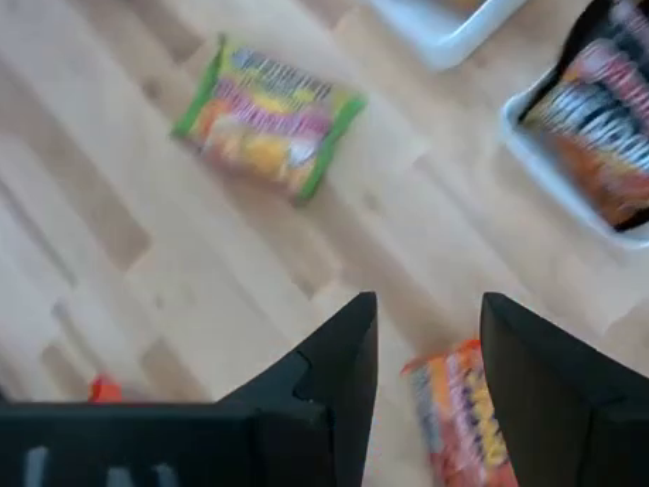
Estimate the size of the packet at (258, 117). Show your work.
Physical size: about 13.9 cm
Edge pixels: (198, 92), (334, 150)
Size in the image = sqrt((334 - 198)^2 + (150 - 92)^2) = 148 px
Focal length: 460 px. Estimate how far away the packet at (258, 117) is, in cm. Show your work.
Depth = focal length * physical size / size in the image = 460 * 13.9 / 148 = 43.2 cm
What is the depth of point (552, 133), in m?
0.344
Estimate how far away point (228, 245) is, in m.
0.439
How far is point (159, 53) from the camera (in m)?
0.461
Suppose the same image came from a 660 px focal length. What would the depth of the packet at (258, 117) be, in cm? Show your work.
Depth = focal length * physical size / size in the image = 660 * 13.9 / 148 = 62.0 cm
